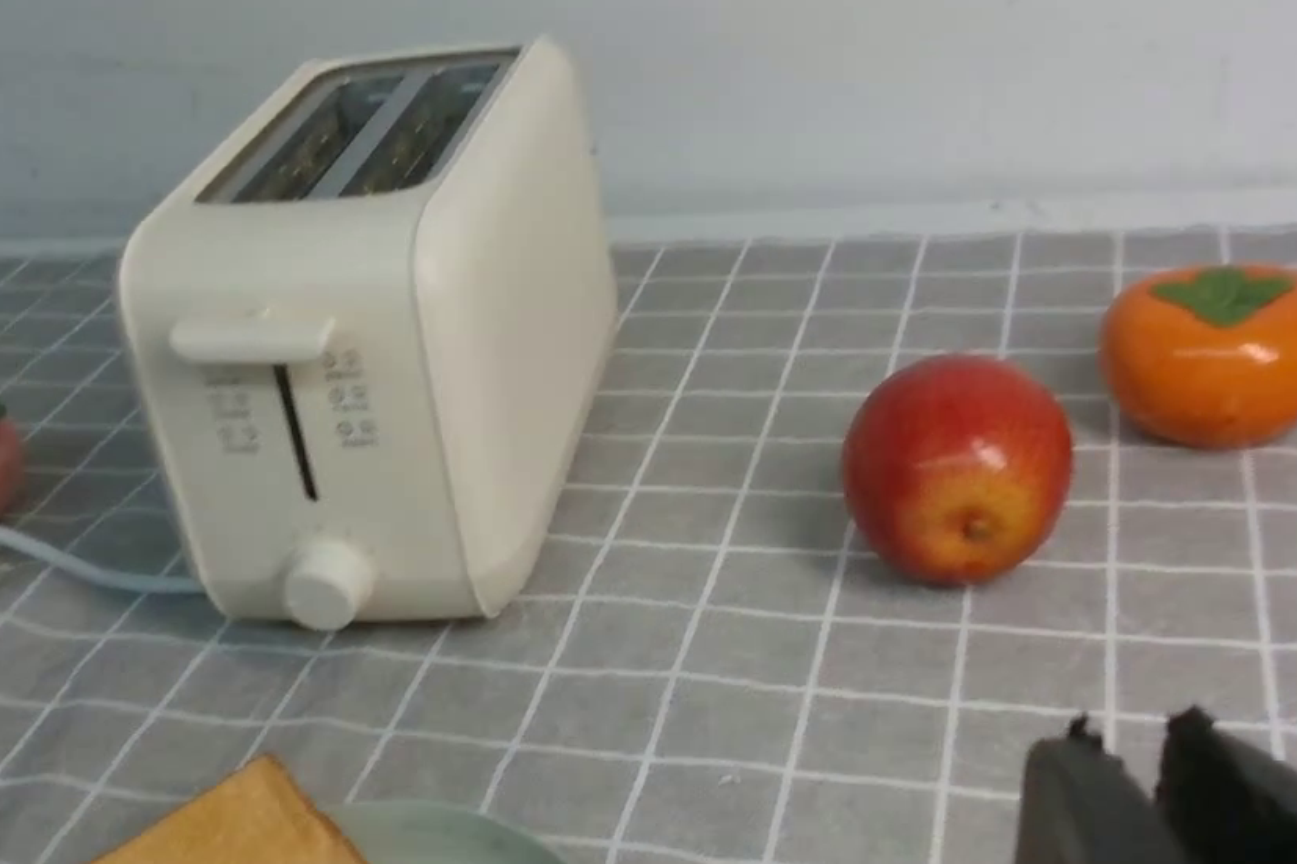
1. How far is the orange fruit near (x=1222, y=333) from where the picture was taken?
543 millimeters.
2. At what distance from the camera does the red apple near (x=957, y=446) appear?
489 millimeters, roughly.
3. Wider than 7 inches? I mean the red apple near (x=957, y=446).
no
